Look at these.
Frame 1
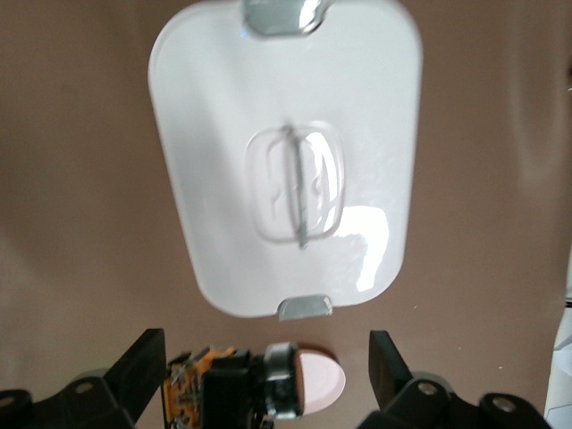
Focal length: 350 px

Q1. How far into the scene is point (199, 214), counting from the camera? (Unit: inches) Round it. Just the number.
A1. 14

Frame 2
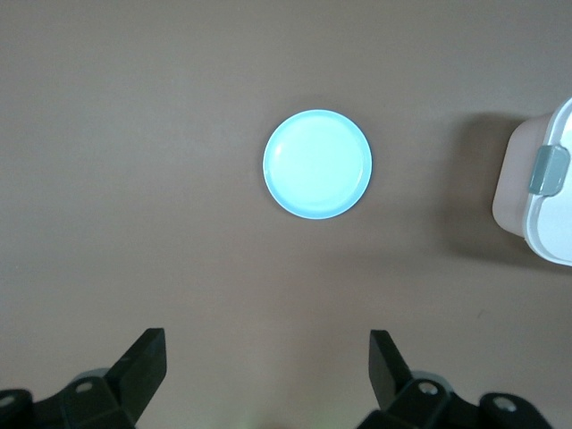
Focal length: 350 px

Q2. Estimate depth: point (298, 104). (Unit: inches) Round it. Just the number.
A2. 23

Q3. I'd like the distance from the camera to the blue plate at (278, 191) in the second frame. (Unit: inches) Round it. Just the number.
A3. 24

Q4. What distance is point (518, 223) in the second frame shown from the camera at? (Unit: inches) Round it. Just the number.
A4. 20

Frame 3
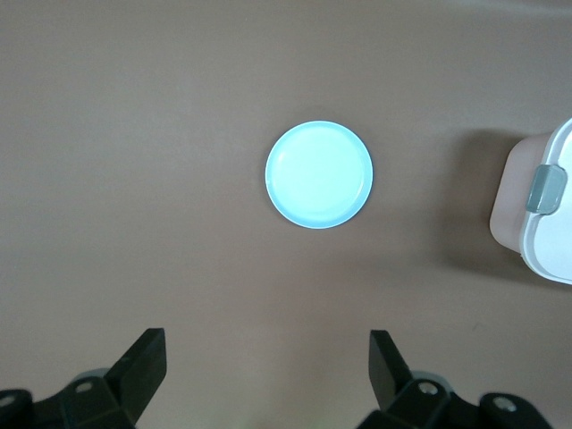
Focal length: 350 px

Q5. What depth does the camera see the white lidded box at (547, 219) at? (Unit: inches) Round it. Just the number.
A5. 18

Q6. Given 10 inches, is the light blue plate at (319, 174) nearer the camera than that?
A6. nope

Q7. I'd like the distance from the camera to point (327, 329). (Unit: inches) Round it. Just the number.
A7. 26

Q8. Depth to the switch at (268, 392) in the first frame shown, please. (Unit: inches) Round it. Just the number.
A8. 8

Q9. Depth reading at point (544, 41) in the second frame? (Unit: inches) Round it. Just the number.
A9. 22

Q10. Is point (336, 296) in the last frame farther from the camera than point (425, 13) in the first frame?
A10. yep

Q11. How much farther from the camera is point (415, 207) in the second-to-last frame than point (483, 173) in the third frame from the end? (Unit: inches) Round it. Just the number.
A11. 4

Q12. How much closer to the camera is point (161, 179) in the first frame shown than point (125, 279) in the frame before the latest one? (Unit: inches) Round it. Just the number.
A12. 7

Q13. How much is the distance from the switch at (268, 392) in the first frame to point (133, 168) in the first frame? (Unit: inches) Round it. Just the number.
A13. 15

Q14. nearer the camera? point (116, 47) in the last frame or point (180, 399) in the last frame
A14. point (116, 47) in the last frame

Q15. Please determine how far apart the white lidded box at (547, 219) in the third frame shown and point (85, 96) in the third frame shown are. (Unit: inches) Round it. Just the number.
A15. 30

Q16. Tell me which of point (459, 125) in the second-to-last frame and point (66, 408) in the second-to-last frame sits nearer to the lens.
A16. point (66, 408) in the second-to-last frame

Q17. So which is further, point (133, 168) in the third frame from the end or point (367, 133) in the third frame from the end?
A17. point (133, 168) in the third frame from the end

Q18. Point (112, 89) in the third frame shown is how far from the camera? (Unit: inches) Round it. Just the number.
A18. 24

